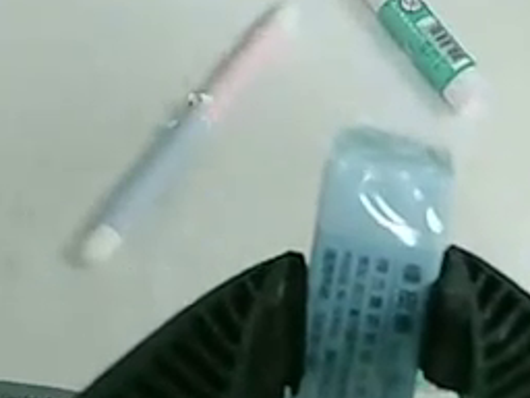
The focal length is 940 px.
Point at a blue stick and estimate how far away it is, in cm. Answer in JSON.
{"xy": [359, 386], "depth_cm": 13.9}
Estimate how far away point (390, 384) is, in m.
0.138
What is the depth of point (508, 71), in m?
0.429
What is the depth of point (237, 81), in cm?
40.2
